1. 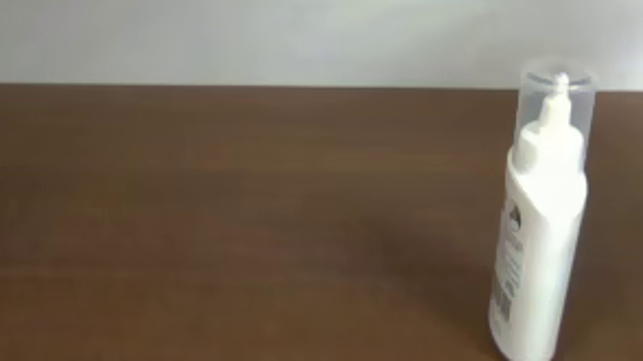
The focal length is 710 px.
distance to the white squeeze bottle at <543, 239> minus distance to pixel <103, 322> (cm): -7.8
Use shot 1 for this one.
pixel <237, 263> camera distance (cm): 41.8
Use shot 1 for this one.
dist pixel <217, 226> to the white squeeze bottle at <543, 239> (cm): 22.1
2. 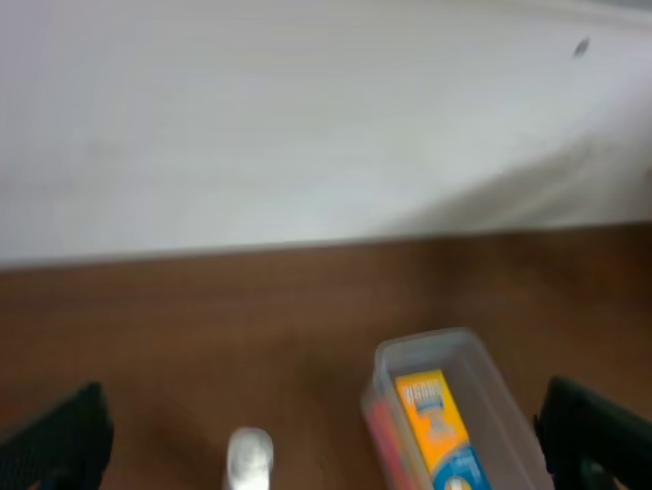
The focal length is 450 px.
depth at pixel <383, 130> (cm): 53.9
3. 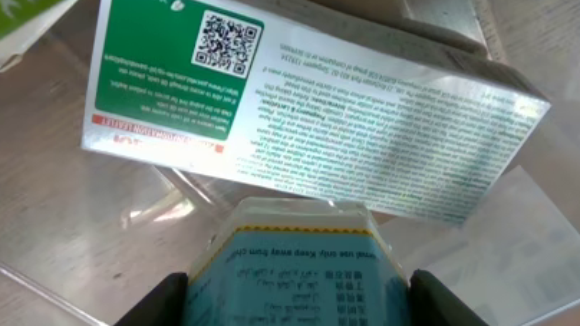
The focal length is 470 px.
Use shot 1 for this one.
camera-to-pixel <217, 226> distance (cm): 45.1
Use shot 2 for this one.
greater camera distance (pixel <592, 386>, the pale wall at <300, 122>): pixel <592, 386>
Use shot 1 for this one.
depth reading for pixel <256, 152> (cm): 53.8
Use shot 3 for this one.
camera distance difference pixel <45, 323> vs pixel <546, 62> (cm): 5.7
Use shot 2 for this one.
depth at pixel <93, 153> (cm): 45.9
